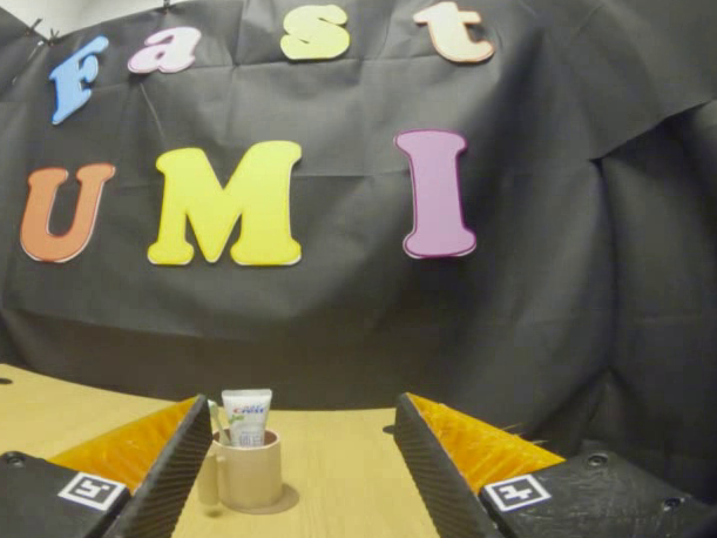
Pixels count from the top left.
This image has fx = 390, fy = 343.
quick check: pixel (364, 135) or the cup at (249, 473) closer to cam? the cup at (249, 473)
